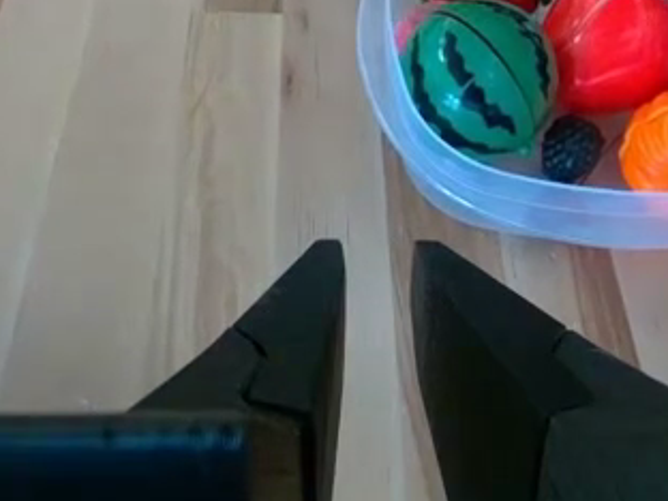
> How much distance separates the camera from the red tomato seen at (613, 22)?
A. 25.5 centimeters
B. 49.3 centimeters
A
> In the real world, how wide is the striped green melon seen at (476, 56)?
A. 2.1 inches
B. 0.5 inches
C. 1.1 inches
A
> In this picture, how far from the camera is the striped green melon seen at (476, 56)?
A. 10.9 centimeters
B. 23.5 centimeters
B
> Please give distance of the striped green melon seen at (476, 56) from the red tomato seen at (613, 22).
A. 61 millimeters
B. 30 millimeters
A
